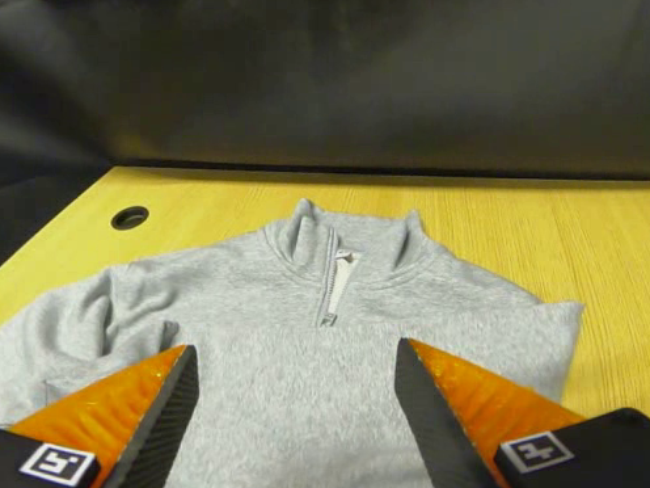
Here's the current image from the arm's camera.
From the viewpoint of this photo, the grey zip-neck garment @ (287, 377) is 31.9 cm away.
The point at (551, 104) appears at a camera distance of 41.3 cm.
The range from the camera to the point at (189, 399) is 13.6 cm.
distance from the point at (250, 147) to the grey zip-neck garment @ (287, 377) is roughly 34.9 cm
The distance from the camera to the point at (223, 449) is 26.8 cm.
